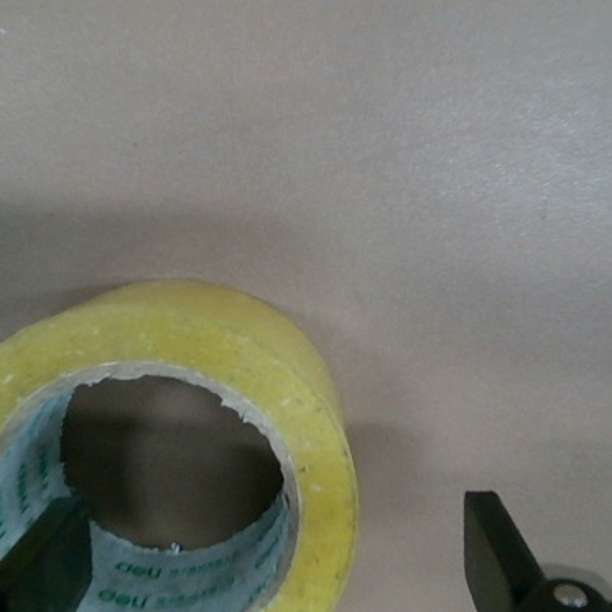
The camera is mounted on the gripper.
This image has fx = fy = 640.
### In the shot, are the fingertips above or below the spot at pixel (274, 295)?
below

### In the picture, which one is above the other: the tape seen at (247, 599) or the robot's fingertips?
the robot's fingertips

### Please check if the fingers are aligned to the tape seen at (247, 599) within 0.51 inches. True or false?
false

